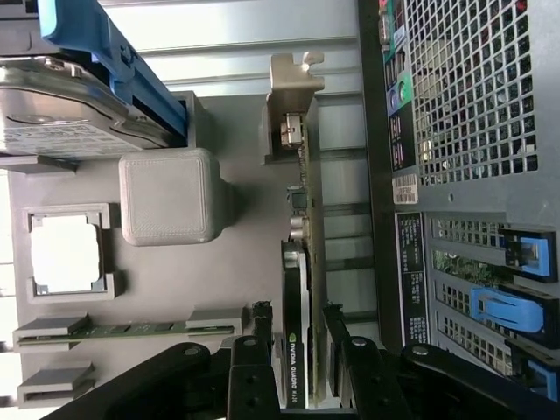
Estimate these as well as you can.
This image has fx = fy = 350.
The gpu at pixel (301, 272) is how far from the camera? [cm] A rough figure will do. Close to 17 cm.
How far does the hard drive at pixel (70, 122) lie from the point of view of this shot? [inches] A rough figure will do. Roughly 5 in.
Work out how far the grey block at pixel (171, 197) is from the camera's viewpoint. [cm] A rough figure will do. Approximately 10 cm.
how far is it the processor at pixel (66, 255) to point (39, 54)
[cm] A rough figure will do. Just about 17 cm.
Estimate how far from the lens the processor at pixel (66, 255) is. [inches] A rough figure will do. Looks like 9 in.
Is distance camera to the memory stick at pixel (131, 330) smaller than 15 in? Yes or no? Yes
